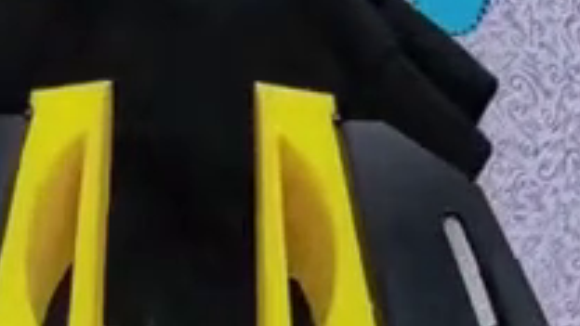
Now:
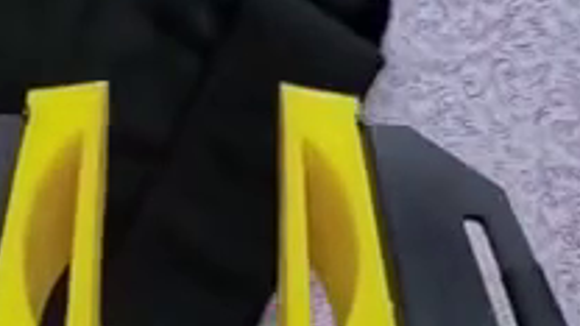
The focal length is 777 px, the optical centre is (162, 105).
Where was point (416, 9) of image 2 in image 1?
[510, 91]
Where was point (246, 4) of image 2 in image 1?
[381, 70]
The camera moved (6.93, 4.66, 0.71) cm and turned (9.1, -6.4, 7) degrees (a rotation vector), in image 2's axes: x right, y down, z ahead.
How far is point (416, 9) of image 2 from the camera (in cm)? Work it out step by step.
In image 1: (510, 91)
Lens distortion: too large to triangulate
Depth by eye ~ 22.7 cm
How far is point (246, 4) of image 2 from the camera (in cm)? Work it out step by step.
In image 1: (381, 70)
Lens distortion: small
Without the rotation = (381, 70) rotated by (-9.1, 6.4, -7) degrees = (480, 162)
Parallax in x = 480 - 246 = 234 px
Pixels from centre = 480 - 162 = 318 px
Depth = (focal length * move right - pixels from centre * move ahead) / parallax = (777 * 6.93 - 318 * 0.71) / 234 = (5384.61 - 225.78) / 234 = 5158.83 / 234 = 22.0 cm
